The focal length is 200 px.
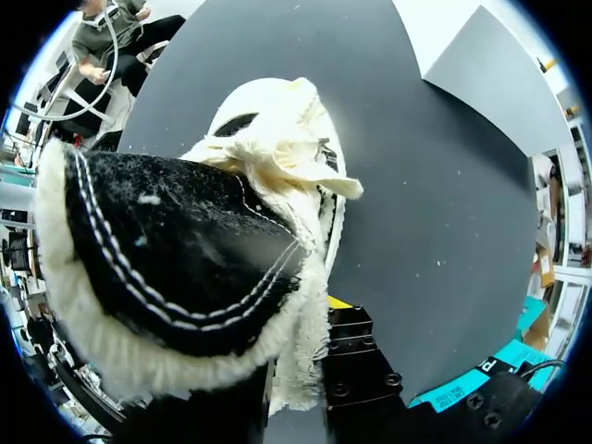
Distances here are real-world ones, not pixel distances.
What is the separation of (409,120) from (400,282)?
0.493 ft

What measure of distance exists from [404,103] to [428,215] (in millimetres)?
113

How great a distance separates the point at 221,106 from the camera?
13.9 centimetres

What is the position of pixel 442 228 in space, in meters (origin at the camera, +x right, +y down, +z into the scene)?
(0.134, 0.007, 0.145)

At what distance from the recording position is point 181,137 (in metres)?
0.150

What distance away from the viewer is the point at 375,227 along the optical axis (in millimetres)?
146

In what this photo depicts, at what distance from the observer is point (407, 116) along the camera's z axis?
5.83 inches

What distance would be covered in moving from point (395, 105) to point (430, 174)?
0.074 meters

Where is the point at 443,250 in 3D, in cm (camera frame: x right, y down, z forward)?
(13.6, 2.8, 14.4)

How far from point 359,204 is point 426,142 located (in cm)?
9.9

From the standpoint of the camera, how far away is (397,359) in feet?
0.462

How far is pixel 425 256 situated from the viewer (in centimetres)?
14.4

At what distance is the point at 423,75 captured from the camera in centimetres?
14.7

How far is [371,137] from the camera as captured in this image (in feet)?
0.485
